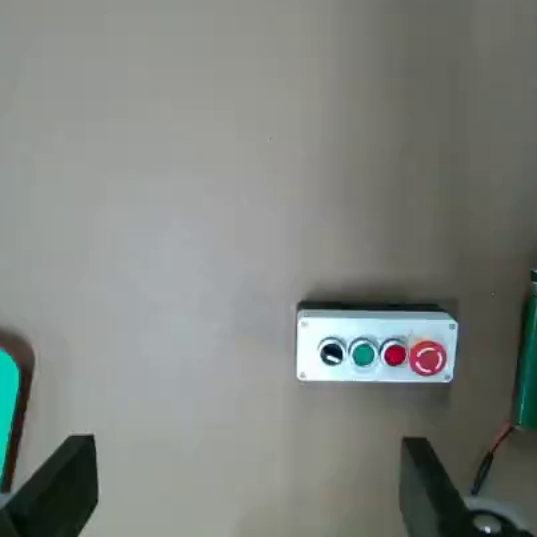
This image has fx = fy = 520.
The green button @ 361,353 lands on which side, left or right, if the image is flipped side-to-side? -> left
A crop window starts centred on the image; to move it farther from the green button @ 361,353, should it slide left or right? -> left
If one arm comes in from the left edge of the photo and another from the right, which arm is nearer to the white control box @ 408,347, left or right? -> right
